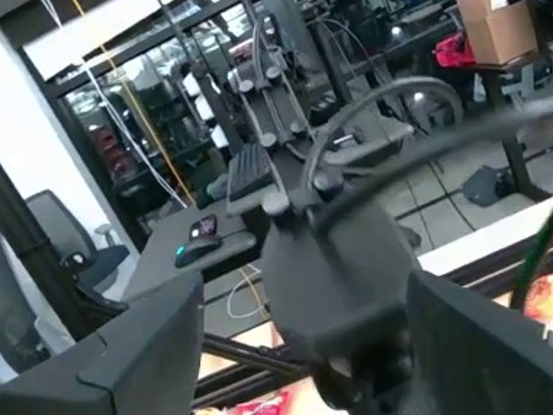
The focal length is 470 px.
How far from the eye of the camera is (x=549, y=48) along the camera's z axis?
2.069 meters

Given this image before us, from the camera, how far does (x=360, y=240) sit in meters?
0.191

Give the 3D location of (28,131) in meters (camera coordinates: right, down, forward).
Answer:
(-1.743, -0.535, 3.258)

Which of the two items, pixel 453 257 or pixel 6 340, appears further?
pixel 6 340

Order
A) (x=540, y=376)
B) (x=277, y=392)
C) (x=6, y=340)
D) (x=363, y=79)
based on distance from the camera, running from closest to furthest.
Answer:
(x=540, y=376), (x=277, y=392), (x=6, y=340), (x=363, y=79)

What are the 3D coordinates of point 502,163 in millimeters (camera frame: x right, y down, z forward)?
(1430, -279, 2998)

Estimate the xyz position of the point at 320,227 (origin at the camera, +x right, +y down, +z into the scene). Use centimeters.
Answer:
(1.8, 0.8, 20.0)

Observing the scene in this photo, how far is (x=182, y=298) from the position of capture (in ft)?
0.294

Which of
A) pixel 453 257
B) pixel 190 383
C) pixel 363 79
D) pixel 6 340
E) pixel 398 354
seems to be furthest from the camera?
pixel 363 79

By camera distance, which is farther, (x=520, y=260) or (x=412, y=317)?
(x=520, y=260)

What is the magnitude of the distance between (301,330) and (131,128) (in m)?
3.587

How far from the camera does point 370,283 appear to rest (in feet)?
0.585

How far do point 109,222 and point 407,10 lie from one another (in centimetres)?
272.7

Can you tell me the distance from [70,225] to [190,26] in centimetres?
164.0

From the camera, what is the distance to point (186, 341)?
0.292 ft

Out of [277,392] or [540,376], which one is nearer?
[540,376]

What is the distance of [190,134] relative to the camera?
11.688 ft

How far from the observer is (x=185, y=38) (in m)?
3.353

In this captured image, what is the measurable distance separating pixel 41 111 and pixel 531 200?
3231 millimetres

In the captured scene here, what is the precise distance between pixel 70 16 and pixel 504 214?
304.1 cm

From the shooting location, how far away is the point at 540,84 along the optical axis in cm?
303.4

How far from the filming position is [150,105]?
11.500 feet

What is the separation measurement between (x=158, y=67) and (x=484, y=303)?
3632mm
